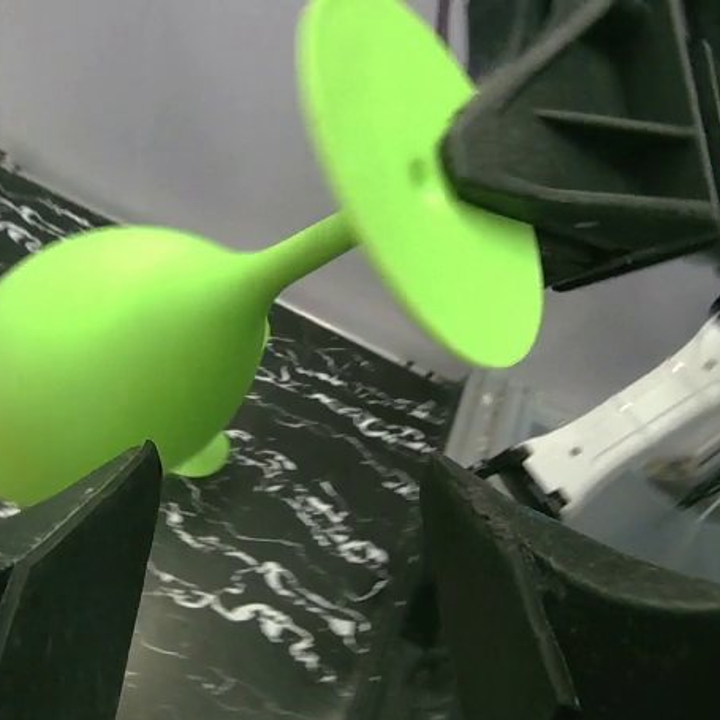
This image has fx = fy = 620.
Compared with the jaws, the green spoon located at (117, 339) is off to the left.
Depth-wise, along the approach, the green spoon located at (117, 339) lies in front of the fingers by 0.030 m.
